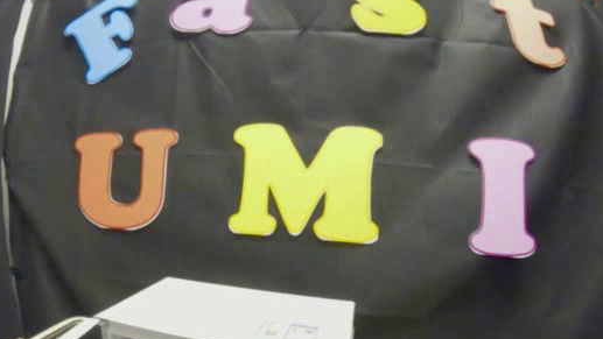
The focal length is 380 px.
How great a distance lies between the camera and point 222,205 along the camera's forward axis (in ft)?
2.959

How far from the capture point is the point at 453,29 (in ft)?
2.901

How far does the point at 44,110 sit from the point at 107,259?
24.44 inches

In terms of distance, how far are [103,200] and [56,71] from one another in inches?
22.37

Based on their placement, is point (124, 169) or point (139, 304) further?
point (124, 169)

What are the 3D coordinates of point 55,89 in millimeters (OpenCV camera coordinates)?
(-763, -362, 1021)

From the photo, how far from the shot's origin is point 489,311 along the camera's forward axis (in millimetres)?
762

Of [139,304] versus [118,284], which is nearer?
[139,304]

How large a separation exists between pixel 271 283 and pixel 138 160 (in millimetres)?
510

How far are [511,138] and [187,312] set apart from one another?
0.862 metres

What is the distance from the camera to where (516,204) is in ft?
2.591

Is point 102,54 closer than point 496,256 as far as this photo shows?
No

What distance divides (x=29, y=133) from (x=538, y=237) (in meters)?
1.516

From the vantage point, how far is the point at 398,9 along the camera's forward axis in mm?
920

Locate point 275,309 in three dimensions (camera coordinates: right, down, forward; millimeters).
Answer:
(-43, 296, 654)

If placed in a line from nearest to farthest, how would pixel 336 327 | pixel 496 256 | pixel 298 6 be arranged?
pixel 336 327 < pixel 496 256 < pixel 298 6

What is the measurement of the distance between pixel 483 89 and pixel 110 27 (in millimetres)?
1064

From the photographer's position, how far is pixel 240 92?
3.104 ft

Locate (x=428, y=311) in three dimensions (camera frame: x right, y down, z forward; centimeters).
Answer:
(31.7, 35.3, 79.2)

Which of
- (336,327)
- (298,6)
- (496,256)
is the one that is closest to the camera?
(336,327)

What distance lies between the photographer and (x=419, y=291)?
80.5cm

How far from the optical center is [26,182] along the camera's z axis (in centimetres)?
97.8

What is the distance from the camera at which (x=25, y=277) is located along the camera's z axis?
36.65 inches
